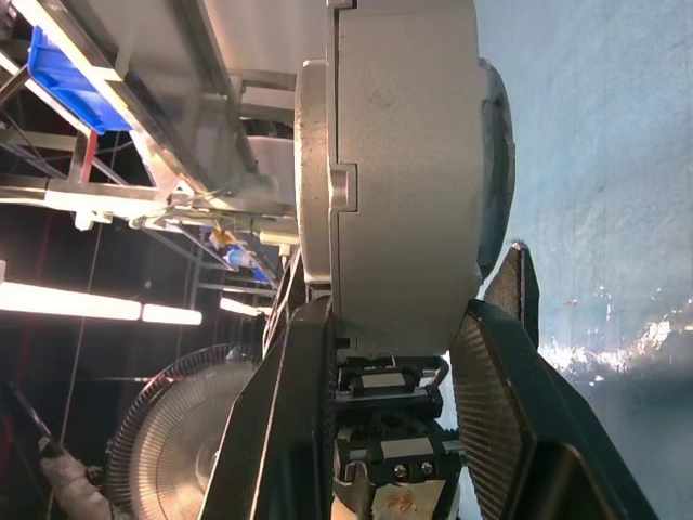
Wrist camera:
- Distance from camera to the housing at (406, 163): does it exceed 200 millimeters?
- No
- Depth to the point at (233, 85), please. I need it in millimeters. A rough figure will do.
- 942 millimeters
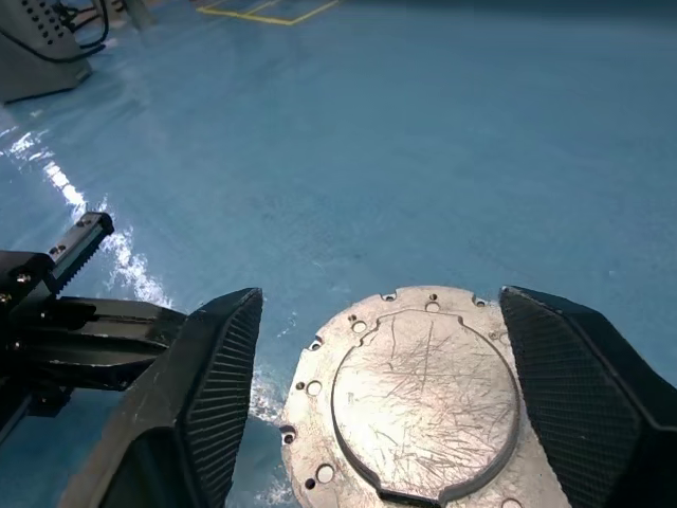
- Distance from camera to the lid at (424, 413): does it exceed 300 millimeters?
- No
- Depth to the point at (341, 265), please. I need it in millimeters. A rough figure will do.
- 246 millimeters
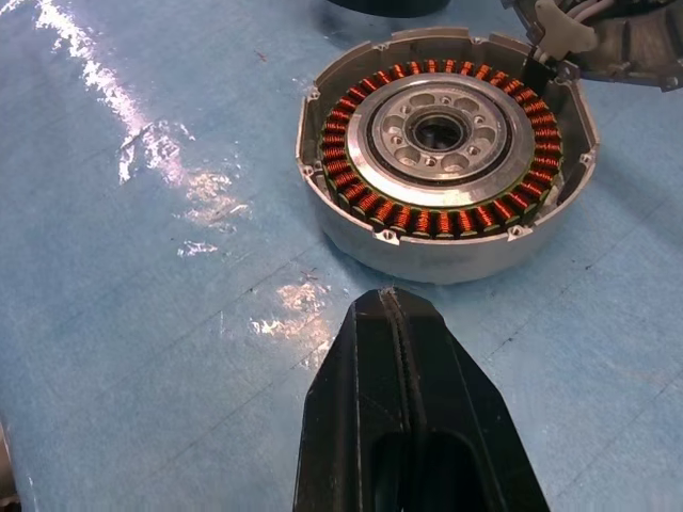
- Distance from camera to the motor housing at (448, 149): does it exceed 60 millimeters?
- Yes
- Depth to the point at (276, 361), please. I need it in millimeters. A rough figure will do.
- 142 millimeters
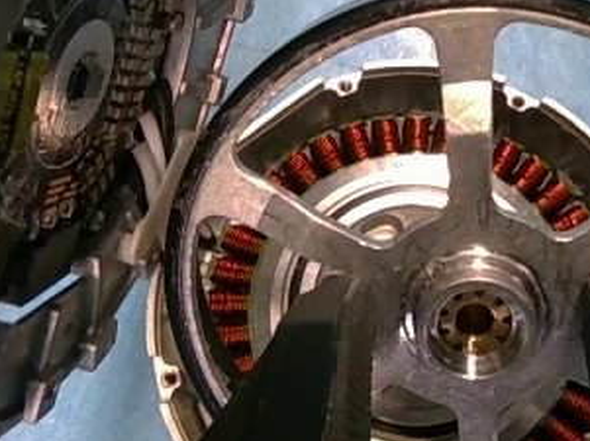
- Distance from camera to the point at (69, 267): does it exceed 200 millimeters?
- No
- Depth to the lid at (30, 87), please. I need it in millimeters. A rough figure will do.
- 94 millimeters
